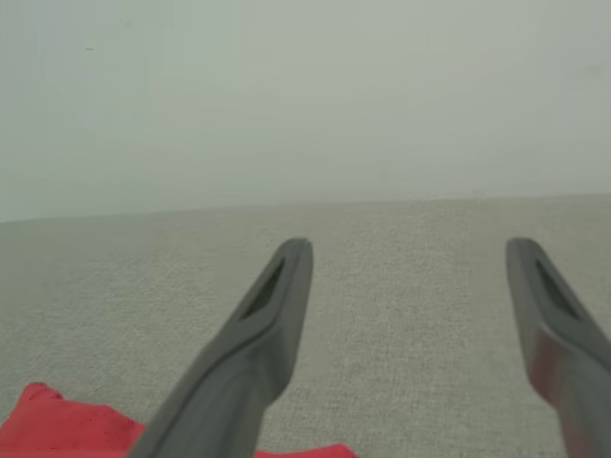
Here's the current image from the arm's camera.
Depth to the point at column 232, row 351, please. Answer in a sentence. The distance from the camera to the point at column 232, row 351 is 8 centimetres.
From the camera, how far is the point at column 207, row 19? Answer in a sentence. Relative to the camera, the point at column 207, row 19 sits at a depth of 64 centimetres.
camera to the point at column 382, row 264 distance pls
Answer in a sentence. The distance from the camera to the point at column 382, row 264 is 38 centimetres.
